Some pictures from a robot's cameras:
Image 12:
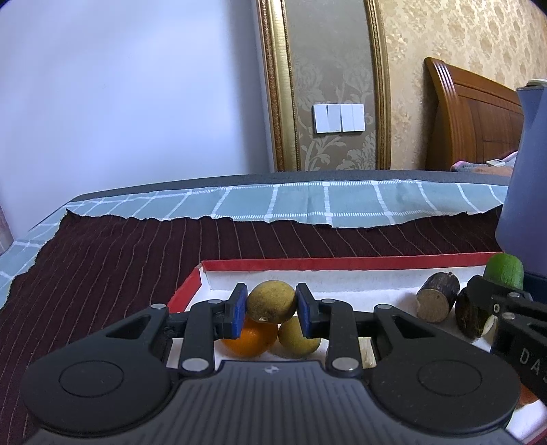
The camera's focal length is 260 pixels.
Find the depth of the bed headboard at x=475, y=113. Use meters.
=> 0.72 m
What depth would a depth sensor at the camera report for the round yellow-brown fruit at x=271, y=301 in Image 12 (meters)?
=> 0.13 m
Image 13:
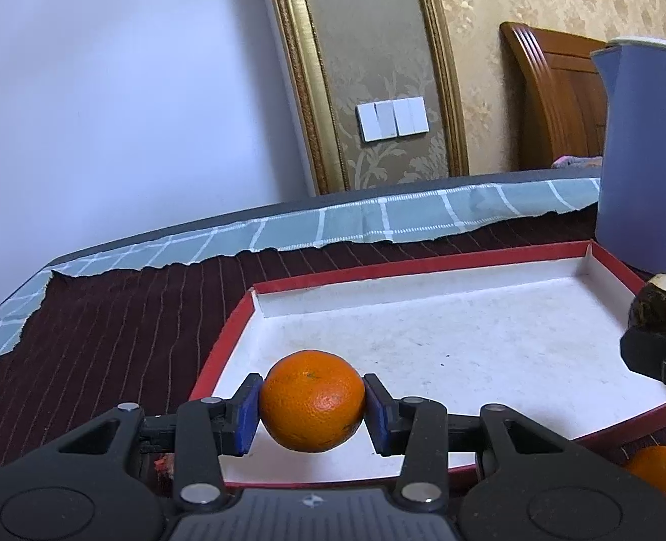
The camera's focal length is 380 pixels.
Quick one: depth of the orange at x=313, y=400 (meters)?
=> 0.12 m
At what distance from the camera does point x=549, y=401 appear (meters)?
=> 0.19 m
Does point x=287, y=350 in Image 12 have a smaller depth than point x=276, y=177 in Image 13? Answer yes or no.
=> yes
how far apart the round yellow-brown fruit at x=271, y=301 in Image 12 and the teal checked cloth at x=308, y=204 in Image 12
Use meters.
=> 0.29 m
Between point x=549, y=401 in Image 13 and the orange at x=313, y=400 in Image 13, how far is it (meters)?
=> 0.16 m
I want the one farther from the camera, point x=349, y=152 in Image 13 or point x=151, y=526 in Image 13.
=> point x=349, y=152 in Image 13
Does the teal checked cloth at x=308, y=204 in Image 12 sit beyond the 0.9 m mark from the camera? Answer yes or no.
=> no
